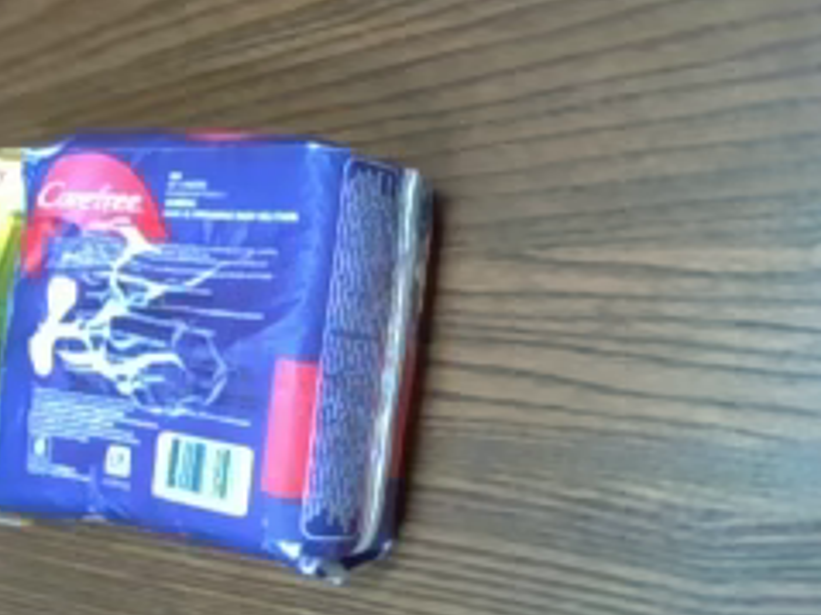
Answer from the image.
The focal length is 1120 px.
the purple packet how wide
5.1 inches

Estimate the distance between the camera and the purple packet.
12.8 inches

